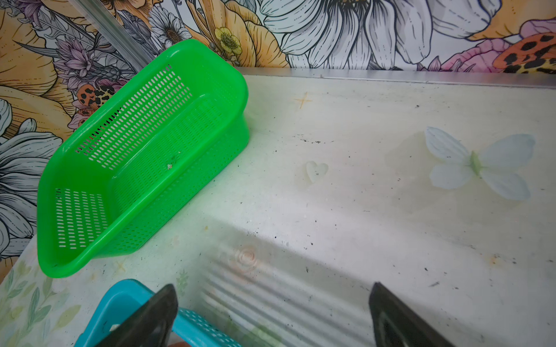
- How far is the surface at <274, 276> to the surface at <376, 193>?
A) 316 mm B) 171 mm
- B) 171 mm
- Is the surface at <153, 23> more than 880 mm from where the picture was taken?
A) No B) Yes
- A) No
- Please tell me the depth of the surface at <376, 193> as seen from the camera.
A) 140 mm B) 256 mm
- B) 256 mm
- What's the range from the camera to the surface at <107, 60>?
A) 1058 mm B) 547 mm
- B) 547 mm
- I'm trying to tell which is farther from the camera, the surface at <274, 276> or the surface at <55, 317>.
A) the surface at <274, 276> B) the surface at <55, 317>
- B) the surface at <55, 317>
